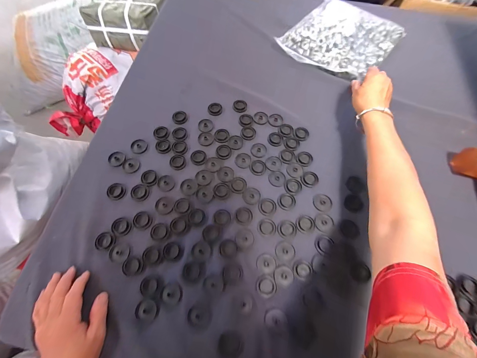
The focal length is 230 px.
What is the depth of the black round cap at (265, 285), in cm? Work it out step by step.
Edge pixels: (266, 275), (266, 297)
True size: about 3.6 cm
Apparent size = 297 - 275 = 22 px
Depth = focal length * true size / apparent size = 230 * 3.6 / 22 = 37.6 cm
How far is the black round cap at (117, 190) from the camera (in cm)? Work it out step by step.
Edge pixels: (106, 191), (125, 191)
True size: about 3.6 cm
Apparent size = 125 - 106 = 19 px
Depth = focal length * true size / apparent size = 230 * 3.6 / 19 = 43.6 cm
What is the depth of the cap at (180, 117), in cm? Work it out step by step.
Edge pixels: (172, 117), (187, 117)
True size: about 3.5 cm
Apparent size = 187 - 172 = 15 px
Depth = focal length * true size / apparent size = 230 * 3.5 / 15 = 53.7 cm
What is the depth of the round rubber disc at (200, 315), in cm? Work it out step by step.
Edge pixels: (199, 303), (199, 328)
True size: about 3.9 cm
Apparent size = 328 - 303 = 25 px
Depth = focal length * true size / apparent size = 230 * 3.9 / 25 = 35.9 cm
